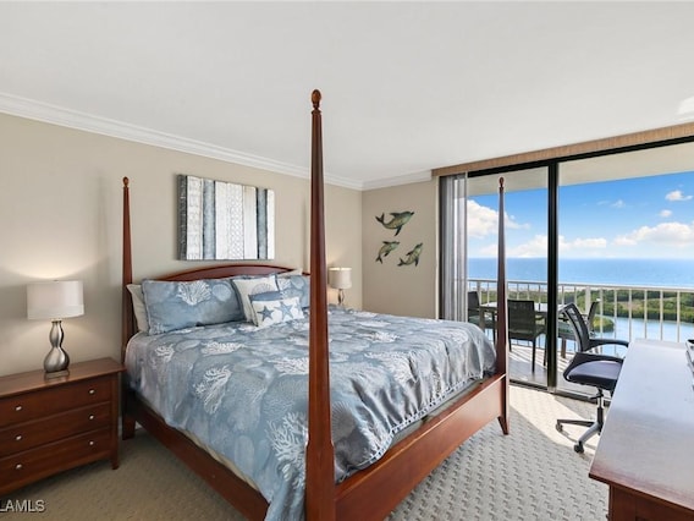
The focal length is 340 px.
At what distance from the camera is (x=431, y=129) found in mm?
2907

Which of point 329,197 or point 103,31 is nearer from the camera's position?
point 103,31

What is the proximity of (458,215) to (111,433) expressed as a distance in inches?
151

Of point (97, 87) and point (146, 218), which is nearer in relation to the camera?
point (97, 87)

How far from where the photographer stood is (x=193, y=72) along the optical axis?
2.01 meters

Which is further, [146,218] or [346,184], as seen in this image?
[346,184]

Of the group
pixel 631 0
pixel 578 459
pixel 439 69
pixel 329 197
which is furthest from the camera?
pixel 329 197

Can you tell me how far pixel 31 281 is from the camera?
2.40 m

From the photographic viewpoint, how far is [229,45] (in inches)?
68.7

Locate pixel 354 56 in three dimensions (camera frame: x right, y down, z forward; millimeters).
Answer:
(44, -1089, 1838)

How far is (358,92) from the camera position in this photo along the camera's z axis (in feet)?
7.37

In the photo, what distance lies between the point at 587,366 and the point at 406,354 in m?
1.66

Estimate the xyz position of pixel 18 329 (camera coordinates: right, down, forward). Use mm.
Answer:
(-2216, 467, 2354)

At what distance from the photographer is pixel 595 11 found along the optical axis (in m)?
1.48

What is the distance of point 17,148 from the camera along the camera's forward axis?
7.77 ft

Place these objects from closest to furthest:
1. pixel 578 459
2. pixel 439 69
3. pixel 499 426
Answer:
pixel 439 69, pixel 578 459, pixel 499 426

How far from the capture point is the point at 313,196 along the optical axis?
1.23m

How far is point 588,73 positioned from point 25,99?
359 cm

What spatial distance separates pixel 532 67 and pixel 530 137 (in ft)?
4.32

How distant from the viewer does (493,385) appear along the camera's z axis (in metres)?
2.51

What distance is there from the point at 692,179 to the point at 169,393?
525 cm

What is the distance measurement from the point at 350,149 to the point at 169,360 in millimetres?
2463

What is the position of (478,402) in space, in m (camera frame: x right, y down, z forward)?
(0.90, 0.97, 2.34)
